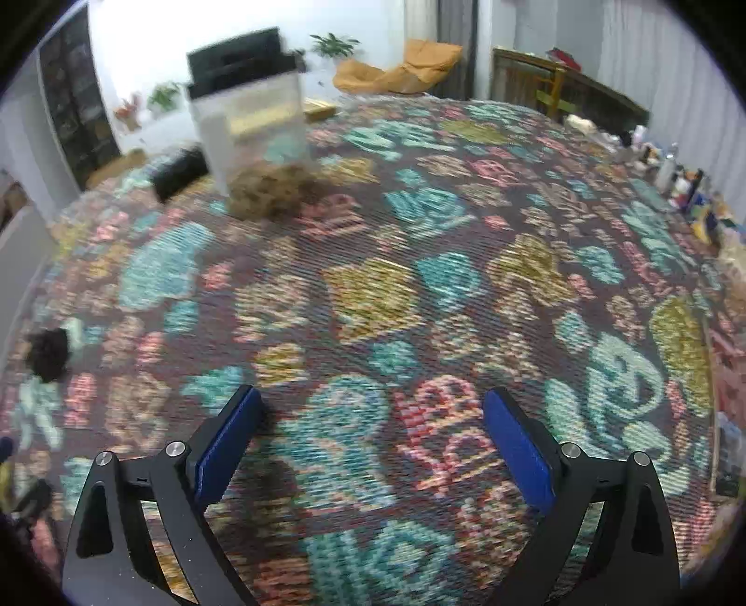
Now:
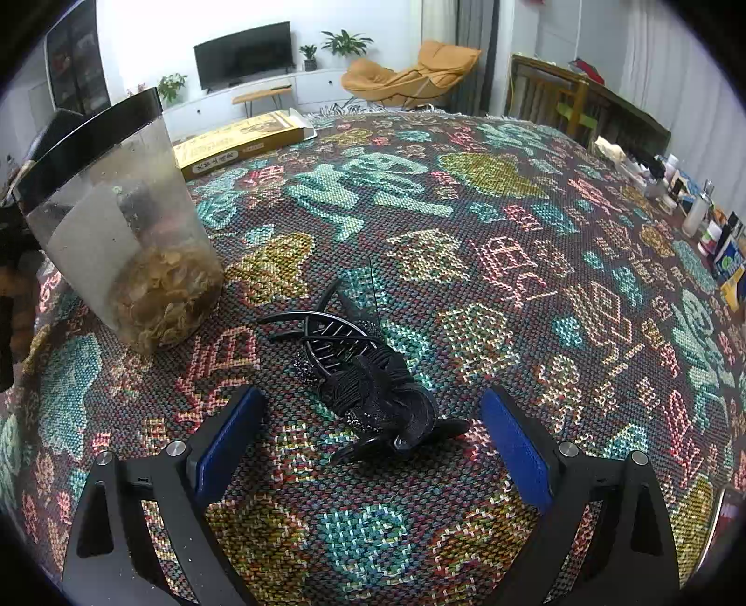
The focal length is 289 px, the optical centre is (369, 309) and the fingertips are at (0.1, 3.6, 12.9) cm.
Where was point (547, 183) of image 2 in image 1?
[518, 138]
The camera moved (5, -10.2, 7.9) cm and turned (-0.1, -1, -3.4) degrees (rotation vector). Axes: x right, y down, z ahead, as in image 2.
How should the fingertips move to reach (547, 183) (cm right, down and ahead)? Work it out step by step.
In image 1: (518, 138)
Lens distortion: too large to triangulate
Estimated depth ≈ 23.6 cm
Right of the camera ≈ 18.4 cm
Down from the camera ≈ -12.9 cm
From the fingertips = (right, down, depth) − fingertips = (18.4, -12.9, 23.6) − (0.1, 3.6, 12.9) = (18.3, -16.5, 10.7) cm
Would the fingertips close on that exact spot? no
